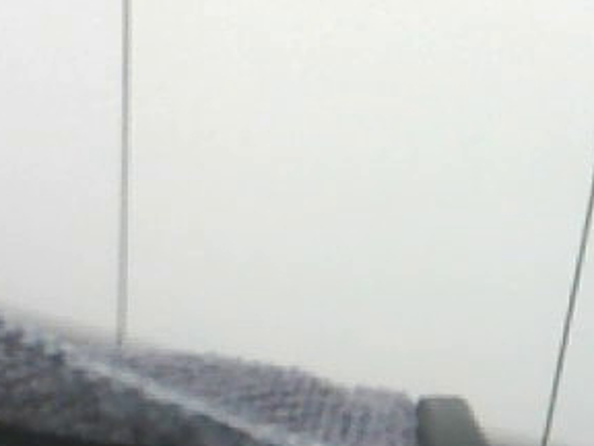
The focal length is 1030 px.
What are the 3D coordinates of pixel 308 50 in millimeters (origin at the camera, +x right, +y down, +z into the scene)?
(10, -151, 905)

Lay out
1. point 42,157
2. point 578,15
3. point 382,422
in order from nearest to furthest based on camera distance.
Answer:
point 382,422, point 578,15, point 42,157

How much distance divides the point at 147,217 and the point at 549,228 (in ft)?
1.285

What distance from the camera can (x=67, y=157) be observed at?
1039mm

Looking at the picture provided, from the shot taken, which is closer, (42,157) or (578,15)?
(578,15)

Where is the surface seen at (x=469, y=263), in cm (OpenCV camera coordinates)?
(15.6, 3.7, 92.3)

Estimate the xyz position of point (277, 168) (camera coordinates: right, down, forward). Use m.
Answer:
(-0.018, -0.050, 0.956)

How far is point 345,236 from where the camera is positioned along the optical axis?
0.956 meters

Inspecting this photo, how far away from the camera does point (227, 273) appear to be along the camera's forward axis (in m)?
1.016

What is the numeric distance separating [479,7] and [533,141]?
122mm

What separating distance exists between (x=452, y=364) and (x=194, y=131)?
32.5 centimetres

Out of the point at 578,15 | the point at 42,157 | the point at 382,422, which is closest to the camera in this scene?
the point at 382,422

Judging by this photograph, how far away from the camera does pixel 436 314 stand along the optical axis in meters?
0.950

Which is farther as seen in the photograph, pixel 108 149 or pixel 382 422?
pixel 108 149

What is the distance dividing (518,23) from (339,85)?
0.168 meters

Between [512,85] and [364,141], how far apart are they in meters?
0.144

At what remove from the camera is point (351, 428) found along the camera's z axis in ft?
0.353

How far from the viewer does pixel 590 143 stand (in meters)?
0.848

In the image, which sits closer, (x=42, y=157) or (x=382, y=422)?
(x=382, y=422)

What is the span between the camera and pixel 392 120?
899 mm

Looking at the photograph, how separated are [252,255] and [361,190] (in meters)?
0.134

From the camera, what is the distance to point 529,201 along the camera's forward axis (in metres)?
0.883

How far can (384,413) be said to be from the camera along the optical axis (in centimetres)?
11.1
